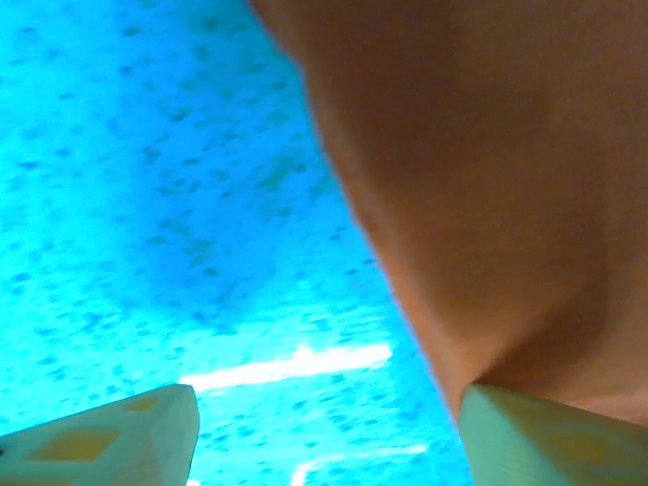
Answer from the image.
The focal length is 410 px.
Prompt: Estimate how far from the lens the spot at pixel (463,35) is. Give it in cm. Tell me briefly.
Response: Looking through the camera, the spot at pixel (463,35) is about 7.4 centimetres away.

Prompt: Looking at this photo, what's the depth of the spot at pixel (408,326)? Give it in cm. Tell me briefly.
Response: The distance from the camera to the spot at pixel (408,326) is 9.8 centimetres.

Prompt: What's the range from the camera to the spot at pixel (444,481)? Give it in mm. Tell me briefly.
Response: The range from the camera to the spot at pixel (444,481) is 118 millimetres.

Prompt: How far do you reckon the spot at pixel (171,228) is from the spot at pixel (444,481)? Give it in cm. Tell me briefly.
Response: Going straight from the spot at pixel (171,228) to the spot at pixel (444,481) covers 10.4 centimetres.

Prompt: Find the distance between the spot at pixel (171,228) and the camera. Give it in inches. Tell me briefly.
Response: Seen from the camera, the spot at pixel (171,228) lies at a depth of 3.7 inches.

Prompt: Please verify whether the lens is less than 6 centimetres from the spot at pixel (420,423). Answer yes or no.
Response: No

